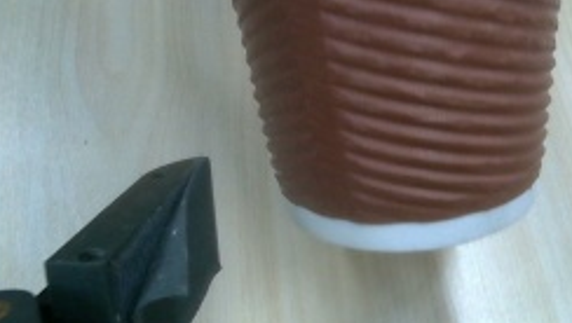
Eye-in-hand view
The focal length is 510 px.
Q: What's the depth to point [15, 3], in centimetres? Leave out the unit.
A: 19.7
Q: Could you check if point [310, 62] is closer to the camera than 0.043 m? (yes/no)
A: No.
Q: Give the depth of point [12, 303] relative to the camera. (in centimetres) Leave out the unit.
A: 6.6
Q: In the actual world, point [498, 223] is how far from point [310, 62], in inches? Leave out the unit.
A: 1.9
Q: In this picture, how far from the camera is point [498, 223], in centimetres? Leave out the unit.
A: 9.7
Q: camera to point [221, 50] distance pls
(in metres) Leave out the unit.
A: 0.187
